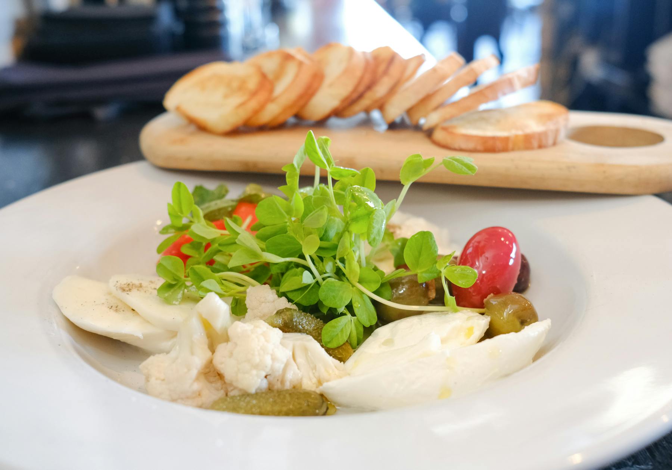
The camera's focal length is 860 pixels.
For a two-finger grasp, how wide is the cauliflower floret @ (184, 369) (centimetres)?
Approximately 2.6 cm
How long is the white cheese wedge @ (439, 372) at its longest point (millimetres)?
Approximately 70 mm
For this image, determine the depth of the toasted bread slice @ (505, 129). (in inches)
Approximately 16.3 in
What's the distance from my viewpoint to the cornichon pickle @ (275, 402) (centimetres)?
Approximately 27.1 cm
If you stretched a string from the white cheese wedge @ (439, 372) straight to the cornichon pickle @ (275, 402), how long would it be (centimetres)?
Approximately 5.3 cm
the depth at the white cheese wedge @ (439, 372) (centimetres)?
Approximately 27.4 cm
